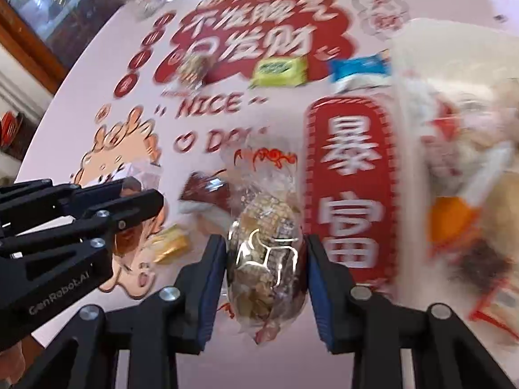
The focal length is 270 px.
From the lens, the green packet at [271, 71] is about 0.325 m away.
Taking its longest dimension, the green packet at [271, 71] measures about 0.066 m.
